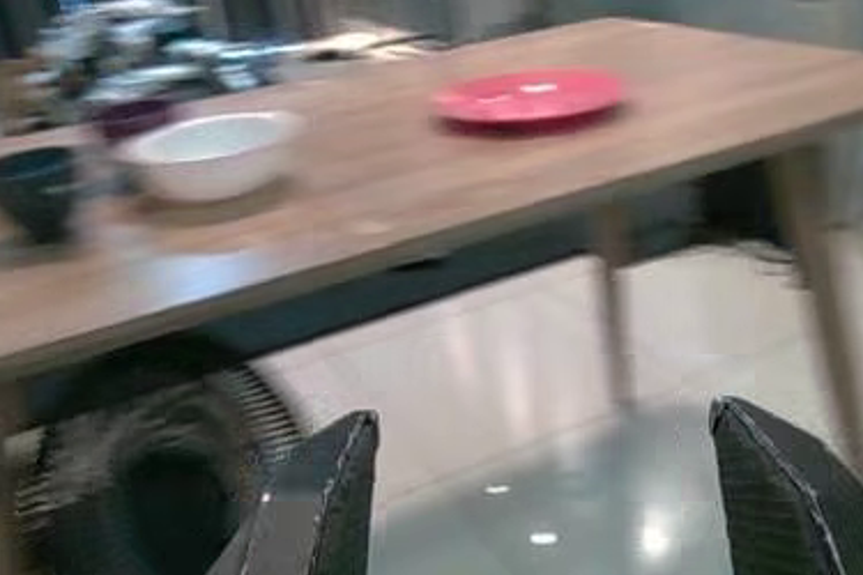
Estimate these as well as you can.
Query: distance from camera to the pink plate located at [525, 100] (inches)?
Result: 38.3 in.
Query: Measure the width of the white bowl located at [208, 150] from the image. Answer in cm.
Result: 14.3 cm.
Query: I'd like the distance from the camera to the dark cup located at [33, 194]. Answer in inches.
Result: 28.5 in.
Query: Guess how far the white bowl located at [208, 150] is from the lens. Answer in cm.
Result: 84.5 cm.
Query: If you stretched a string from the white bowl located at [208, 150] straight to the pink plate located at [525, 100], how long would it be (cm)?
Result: 33.1 cm.
